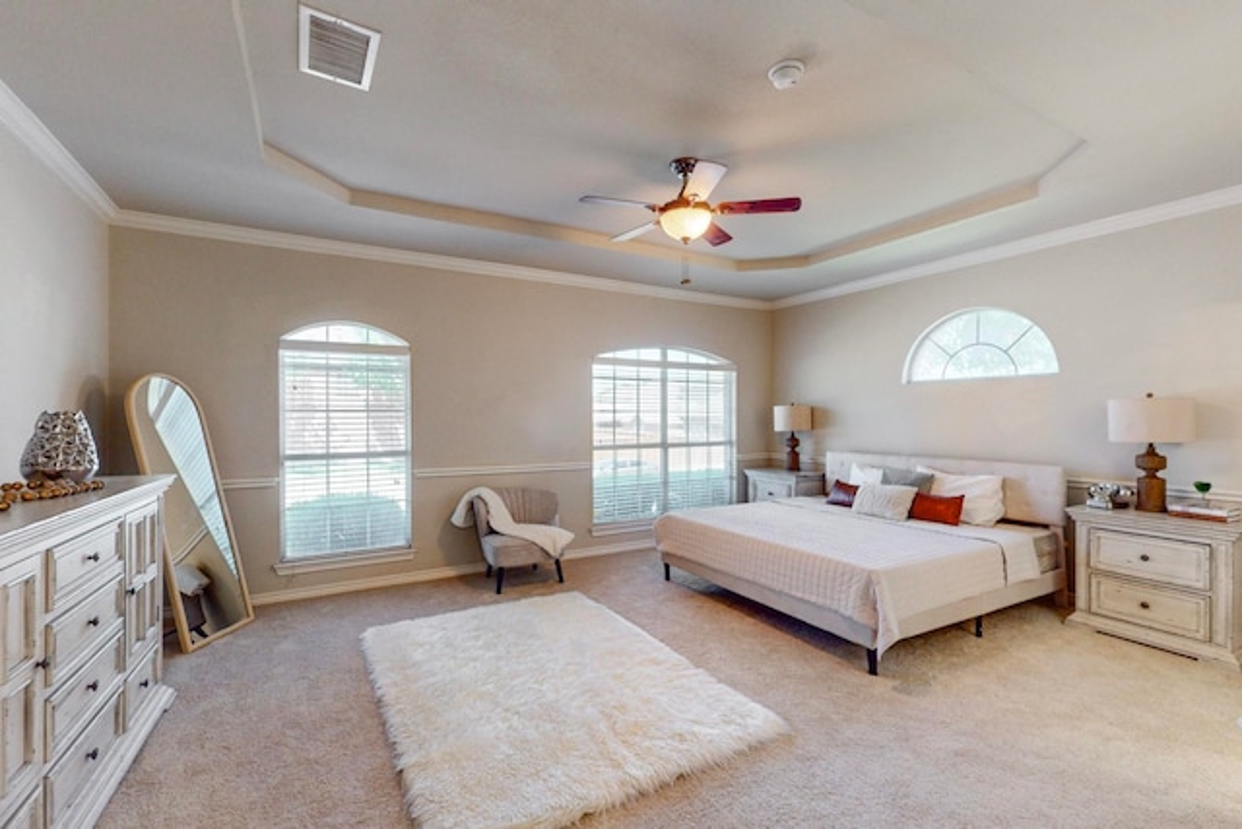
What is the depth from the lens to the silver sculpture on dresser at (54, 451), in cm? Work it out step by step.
Opposite edges: (19, 464), (100, 464)
True size across the view ≈ 33.1 cm
Apparent size = 100 - 19 = 81 px
Focal length ≈ 560 px
Distance = focal length × true size / apparent size = 560 × 33.1 / 81 = 228.8 cm
